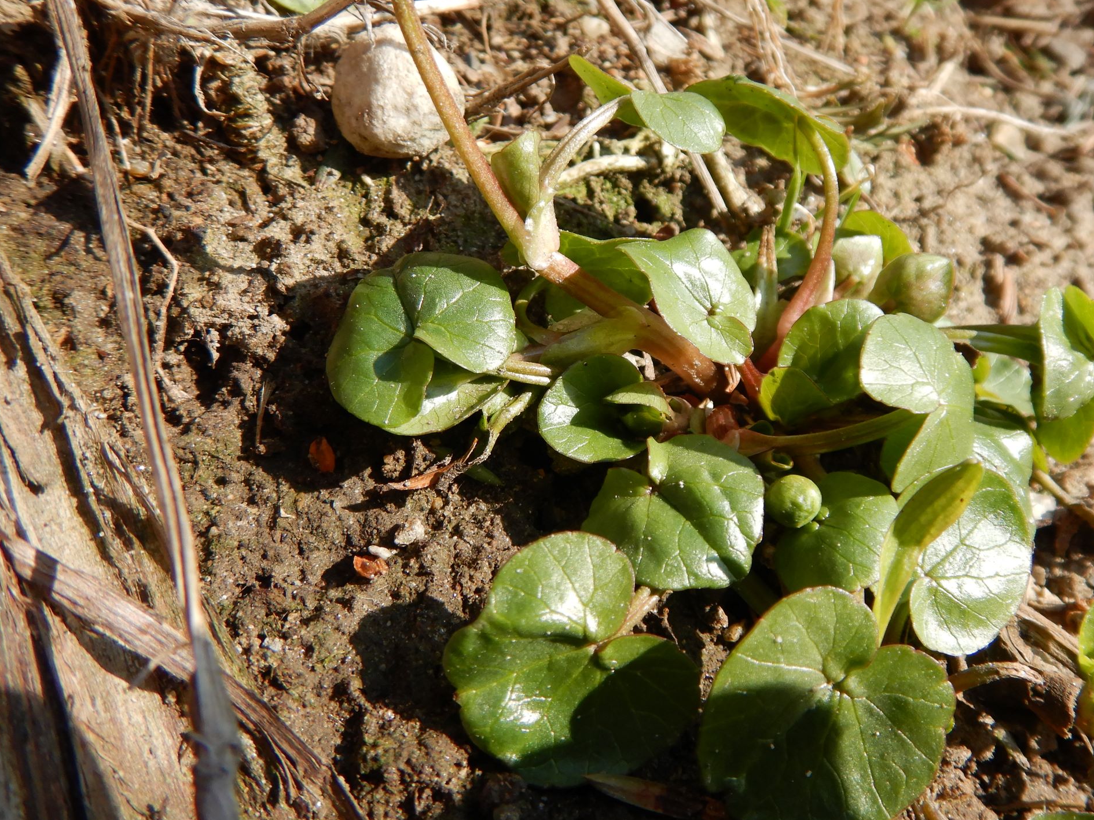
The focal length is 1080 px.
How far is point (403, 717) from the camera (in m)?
0.10
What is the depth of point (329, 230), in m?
0.12
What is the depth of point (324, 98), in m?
0.13
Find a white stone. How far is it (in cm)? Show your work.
Location: (387, 98)
Edge pixels: (355, 37), (418, 157)
Size in pixels = √((418 − 355)² + (157 − 37)²) = 136 px
Actual size ≈ 1.5 cm
Distance from the camera = focal length × actual size ÷ size in pixels = 1080 × 1.5 ÷ 136 = 11.9 cm
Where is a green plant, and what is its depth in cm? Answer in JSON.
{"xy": [731, 462], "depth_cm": 10.8}
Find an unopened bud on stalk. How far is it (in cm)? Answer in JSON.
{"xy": [915, 286], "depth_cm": 12.2}
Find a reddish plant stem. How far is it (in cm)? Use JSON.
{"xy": [518, 230], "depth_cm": 10.9}
